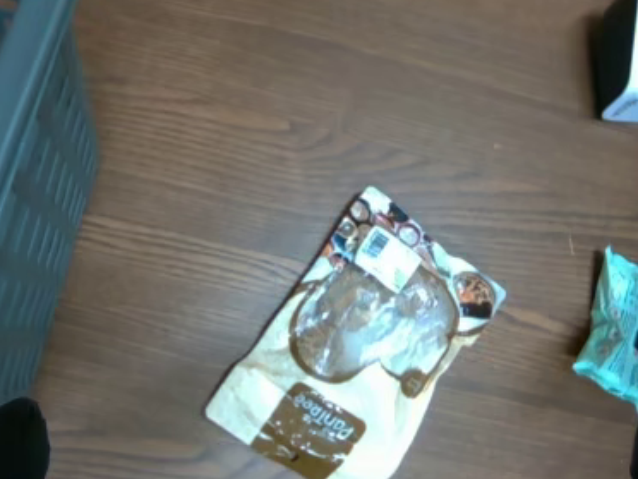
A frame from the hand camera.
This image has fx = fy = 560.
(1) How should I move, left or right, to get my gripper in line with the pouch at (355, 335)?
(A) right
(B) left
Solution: A
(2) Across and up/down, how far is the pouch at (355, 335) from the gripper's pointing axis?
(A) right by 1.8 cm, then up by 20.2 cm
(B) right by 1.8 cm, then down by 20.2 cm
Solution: B
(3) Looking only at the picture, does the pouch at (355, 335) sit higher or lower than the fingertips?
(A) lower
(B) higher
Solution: B
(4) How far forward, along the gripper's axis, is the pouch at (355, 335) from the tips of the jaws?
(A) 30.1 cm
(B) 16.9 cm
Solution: A
